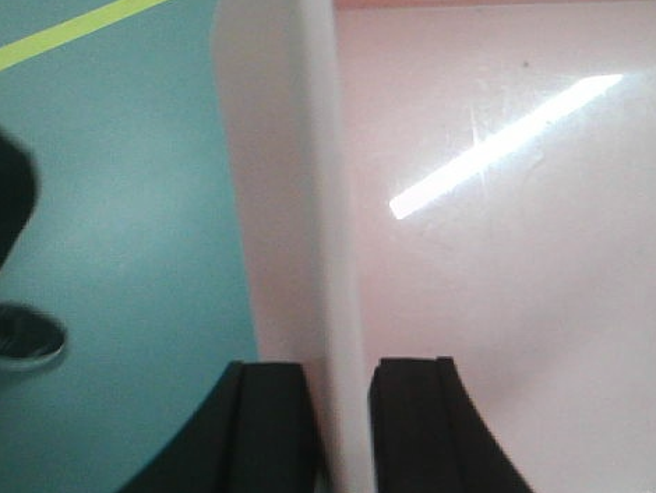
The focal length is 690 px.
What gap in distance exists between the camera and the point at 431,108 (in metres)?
0.245

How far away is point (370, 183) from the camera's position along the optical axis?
9.21 inches

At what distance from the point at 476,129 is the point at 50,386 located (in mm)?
1068

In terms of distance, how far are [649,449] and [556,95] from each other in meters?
0.130

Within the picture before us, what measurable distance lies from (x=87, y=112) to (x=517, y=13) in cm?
131.3

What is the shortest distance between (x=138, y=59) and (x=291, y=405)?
4.983ft

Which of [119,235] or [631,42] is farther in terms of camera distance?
[119,235]

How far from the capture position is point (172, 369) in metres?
1.210

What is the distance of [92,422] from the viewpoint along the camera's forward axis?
44.67 inches

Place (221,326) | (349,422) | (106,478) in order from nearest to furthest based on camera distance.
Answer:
(349,422) < (106,478) < (221,326)

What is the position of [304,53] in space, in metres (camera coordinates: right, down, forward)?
(-0.003, -0.028, 0.101)

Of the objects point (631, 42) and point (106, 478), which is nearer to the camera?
point (631, 42)

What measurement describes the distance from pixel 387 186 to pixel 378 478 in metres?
0.159

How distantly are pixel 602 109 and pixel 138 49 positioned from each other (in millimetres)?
1413

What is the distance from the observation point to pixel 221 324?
1.268 metres

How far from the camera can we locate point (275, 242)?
6.06 inches

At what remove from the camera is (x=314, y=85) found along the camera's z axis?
100mm

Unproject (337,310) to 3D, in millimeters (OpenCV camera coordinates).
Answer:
(1, 9, 101)

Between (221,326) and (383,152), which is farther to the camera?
(221,326)

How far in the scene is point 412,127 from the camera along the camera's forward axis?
0.241 m

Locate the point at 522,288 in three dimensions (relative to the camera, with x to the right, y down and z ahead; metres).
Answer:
(0.071, 0.015, 0.250)

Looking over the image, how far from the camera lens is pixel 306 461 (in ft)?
0.312

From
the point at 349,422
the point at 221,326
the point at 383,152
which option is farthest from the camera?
the point at 221,326
